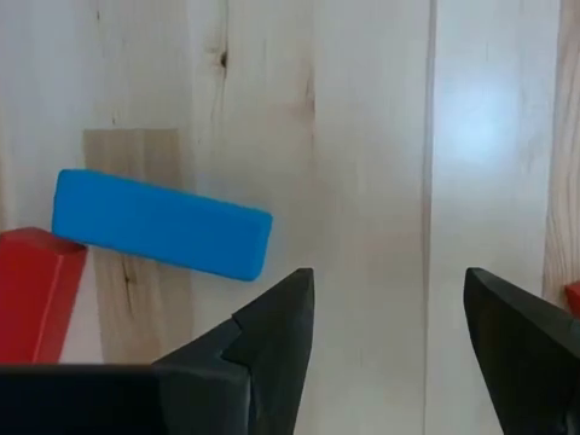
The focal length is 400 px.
For a straight-on approach to the blue block at (192, 231), what lateral and vertical repositioning does the gripper need first?
A. right by 7cm, up by 0cm
B. left by 7cm, up by 0cm
B. left by 7cm, up by 0cm
Q: lateral offset of the red block at (39, 260) from the end effector's fingertips.
A. right by 12cm
B. left by 12cm
B. left by 12cm
how far in front of the tool tip is the red block at (39, 260), along the approach
A. 2cm
B. 3cm
C. 7cm
B. 3cm
how far forward along the gripper's pointing direction is the blue block at (192, 231) relative to the finger tips
A. 3cm
B. 5cm
A. 3cm
